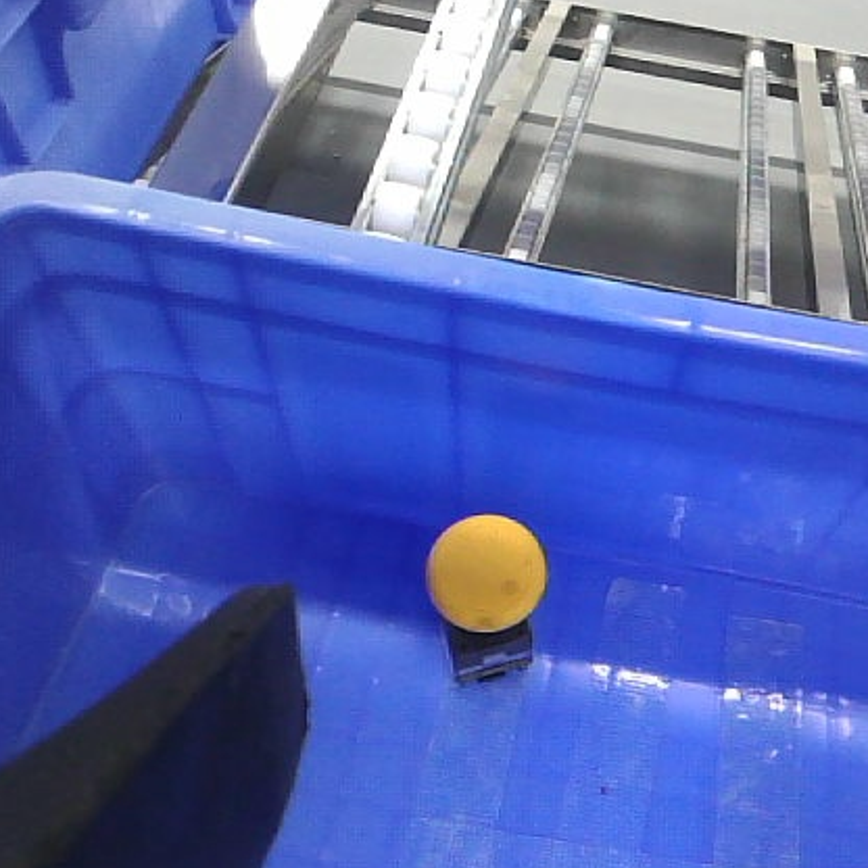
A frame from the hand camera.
Any idea how wide the yellow button is? 38 millimetres.
Estimate how far from the lens the blue crate seen at (188,401) is. 368 millimetres.
Find the depth of the yellow button. 333 millimetres.
